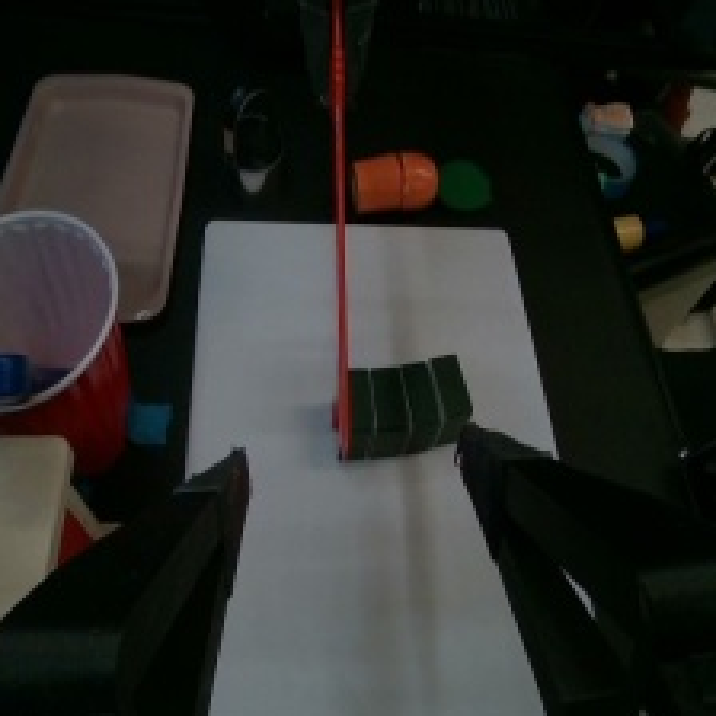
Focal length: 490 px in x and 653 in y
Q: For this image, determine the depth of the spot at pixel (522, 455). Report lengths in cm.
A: 12.1 cm
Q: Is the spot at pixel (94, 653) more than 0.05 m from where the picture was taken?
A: yes
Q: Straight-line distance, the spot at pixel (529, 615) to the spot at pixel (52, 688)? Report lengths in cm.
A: 9.4 cm
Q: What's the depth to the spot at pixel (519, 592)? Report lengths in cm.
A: 11.5 cm
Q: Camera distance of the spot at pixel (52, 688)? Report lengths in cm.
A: 6.6 cm
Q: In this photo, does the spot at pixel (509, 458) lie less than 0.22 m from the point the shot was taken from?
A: yes
